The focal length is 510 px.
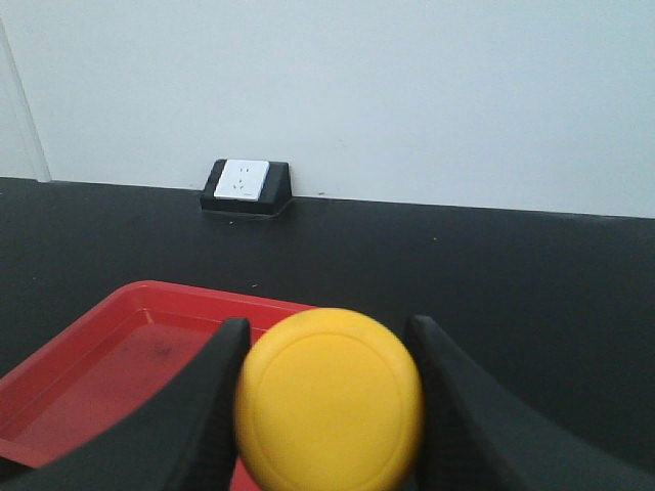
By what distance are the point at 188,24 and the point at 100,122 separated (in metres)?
0.29

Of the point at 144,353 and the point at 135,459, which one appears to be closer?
the point at 135,459

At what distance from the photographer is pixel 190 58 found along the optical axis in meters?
0.90

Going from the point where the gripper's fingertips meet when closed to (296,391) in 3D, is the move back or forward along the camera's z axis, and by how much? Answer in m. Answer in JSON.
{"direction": "back", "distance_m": 0.023}

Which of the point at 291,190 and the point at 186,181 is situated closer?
the point at 291,190

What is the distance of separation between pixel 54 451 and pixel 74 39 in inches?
30.37

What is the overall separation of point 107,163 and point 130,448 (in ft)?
3.59

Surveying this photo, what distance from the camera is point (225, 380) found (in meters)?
0.09

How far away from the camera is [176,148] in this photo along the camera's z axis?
39.27 inches

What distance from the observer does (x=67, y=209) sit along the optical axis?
97.3 cm

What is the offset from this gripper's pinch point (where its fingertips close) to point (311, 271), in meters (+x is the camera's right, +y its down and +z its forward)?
(-0.021, 0.028, 0.592)

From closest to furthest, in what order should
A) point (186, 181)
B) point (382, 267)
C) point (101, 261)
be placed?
1. point (382, 267)
2. point (101, 261)
3. point (186, 181)

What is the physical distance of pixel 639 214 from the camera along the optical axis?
31.51 inches

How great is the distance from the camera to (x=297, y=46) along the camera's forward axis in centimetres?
83.3

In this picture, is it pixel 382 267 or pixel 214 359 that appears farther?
pixel 382 267

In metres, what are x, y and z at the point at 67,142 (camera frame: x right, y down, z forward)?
(-0.540, -0.183, 1.068)

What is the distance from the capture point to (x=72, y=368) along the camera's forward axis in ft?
1.81

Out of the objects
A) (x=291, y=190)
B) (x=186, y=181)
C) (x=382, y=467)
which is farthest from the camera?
(x=186, y=181)

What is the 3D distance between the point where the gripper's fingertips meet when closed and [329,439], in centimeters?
2.8

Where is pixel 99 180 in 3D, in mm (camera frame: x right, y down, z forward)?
(-482, -106, 1090)

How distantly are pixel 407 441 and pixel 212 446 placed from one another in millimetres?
37

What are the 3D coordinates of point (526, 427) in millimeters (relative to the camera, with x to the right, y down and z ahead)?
(29, 29, 75)

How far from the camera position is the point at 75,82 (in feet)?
3.25

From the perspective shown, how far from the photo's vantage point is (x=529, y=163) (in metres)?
0.81

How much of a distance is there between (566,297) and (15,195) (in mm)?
1040

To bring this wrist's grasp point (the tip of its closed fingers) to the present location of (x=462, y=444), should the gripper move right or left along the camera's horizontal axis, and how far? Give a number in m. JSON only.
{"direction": "right", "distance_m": 0.020}

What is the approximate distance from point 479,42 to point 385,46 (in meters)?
0.14
